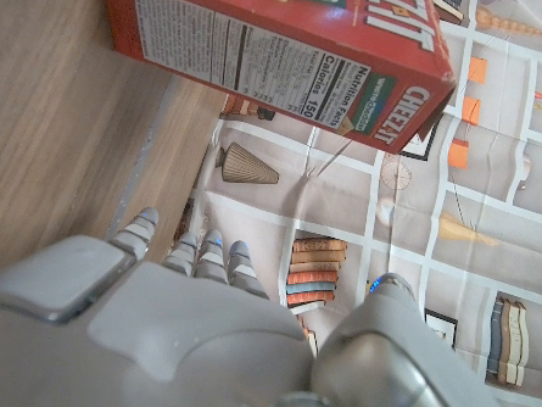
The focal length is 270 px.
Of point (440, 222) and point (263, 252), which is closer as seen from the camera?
point (263, 252)

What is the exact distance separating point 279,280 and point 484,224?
453 millimetres

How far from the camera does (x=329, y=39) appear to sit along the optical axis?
13.9cm

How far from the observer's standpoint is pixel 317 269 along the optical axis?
1.831 feet

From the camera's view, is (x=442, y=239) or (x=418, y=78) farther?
(x=442, y=239)

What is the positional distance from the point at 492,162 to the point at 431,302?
1.044ft

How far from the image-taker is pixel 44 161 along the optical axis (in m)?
0.136

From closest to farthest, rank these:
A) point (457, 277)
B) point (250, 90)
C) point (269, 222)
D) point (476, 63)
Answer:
point (250, 90), point (269, 222), point (457, 277), point (476, 63)

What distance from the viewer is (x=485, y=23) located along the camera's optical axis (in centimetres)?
70.0

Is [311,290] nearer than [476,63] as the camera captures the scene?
Yes

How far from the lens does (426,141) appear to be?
64.6cm

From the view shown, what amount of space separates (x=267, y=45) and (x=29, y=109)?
0.120 m

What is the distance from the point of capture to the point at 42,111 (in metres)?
0.125

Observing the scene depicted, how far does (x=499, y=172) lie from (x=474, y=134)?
93 millimetres

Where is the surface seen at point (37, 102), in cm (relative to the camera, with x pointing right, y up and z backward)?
(-11.3, 4.5, -12.1)

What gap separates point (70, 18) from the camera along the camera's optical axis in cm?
12.7

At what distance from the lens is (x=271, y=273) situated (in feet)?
1.781

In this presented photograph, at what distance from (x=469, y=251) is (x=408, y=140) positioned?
57.1cm

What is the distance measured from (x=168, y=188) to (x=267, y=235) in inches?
9.65

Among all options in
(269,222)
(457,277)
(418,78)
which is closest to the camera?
(418,78)

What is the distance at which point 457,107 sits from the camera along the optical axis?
2.163ft

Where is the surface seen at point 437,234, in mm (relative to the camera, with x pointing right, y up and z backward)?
(341, -61, -603)

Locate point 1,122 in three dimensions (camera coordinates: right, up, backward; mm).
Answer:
(-116, 32, -106)
